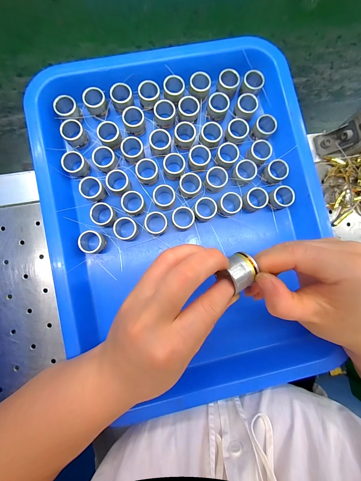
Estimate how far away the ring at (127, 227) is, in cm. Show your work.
Opposite edges: (112, 229), (138, 229)
Actual size ~ 2.9 cm
Size in the image = 138 - 112 = 26 px
Focal length ~ 220 px
Distance from the camera = focal length * actual size / size in the image = 220 * 2.9 / 26 = 24.5 cm
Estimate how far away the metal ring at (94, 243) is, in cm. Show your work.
Opposite edges: (77, 242), (107, 242)
Actual size ~ 3.3 cm
Size in the image = 107 - 77 = 30 px
Distance from the camera = focal length * actual size / size in the image = 220 * 3.3 / 30 = 24.2 cm
